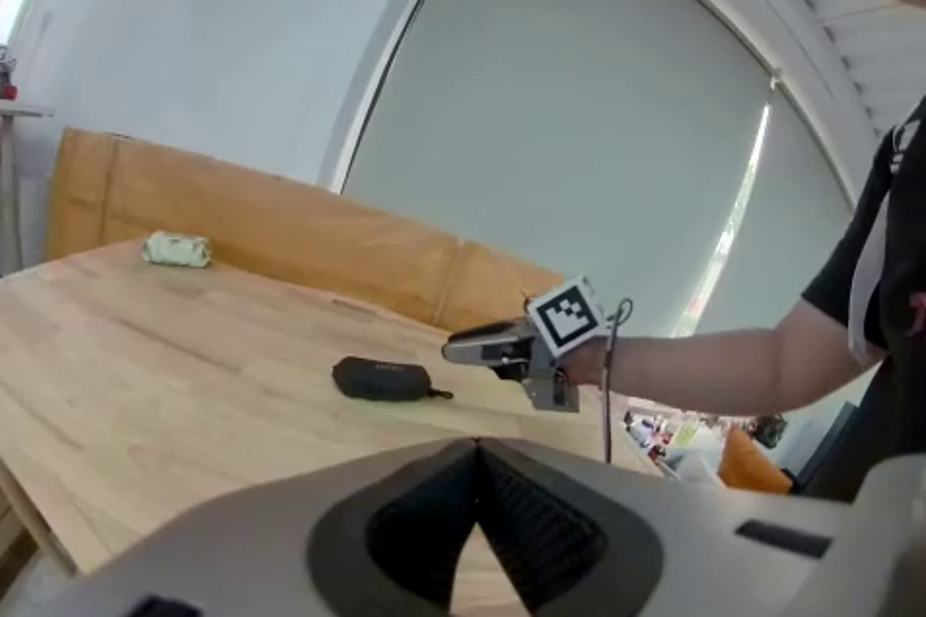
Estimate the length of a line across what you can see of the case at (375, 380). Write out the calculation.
Actual size ~ 16.1 cm
Opposite edges: (334, 375), (432, 387)
Size in pixels = sqrt((432 - 334)**2 + (387 - 375)**2) = 99 px
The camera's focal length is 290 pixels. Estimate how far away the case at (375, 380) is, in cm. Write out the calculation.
Distance = focal length * actual size / size in pixels = 290 * 16.1 / 99 = 47.2 cm
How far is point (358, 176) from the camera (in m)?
0.911
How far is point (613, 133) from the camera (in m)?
0.977
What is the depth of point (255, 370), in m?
0.384
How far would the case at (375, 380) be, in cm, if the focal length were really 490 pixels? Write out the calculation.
Distance = focal length * actual size / size in pixels = 490 * 16.1 / 99 = 79.7 cm
